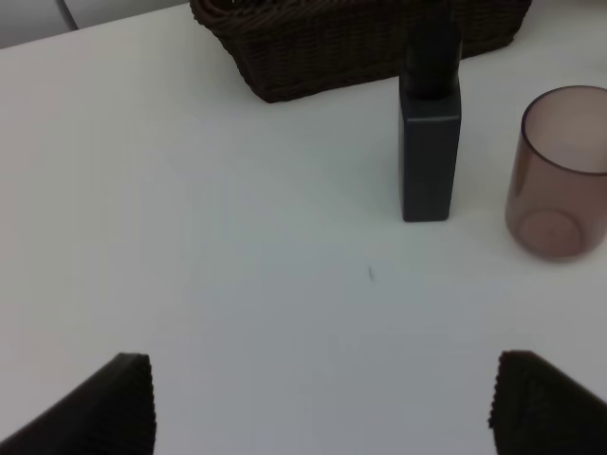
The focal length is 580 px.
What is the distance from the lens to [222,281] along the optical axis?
16.35 inches

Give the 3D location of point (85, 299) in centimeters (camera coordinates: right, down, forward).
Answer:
(-15.6, 5.4, 41.8)

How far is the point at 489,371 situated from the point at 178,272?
0.223m

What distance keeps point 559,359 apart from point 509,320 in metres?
0.036

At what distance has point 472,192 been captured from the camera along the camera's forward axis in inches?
17.19

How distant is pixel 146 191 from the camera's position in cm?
47.2

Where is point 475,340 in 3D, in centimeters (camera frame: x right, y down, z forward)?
(11.0, 7.4, 36.9)

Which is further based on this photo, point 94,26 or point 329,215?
point 94,26

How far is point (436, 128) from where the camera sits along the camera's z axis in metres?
0.346

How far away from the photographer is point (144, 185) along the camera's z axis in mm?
476

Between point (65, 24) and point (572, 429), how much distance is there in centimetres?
68.3

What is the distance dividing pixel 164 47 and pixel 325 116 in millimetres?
193

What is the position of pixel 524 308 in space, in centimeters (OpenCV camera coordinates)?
(14.4, 5.5, 37.8)

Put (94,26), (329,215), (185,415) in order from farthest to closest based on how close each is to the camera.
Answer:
(94,26), (329,215), (185,415)

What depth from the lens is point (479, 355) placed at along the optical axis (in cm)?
36.3

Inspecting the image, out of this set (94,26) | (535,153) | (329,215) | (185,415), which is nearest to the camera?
(535,153)

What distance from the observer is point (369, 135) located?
48.2cm

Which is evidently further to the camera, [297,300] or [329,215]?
[329,215]

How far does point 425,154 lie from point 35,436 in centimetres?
31.5

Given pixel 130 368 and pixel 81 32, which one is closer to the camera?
pixel 130 368

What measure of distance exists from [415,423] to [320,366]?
67 mm

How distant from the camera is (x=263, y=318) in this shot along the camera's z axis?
1.293 ft

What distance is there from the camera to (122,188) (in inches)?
18.75
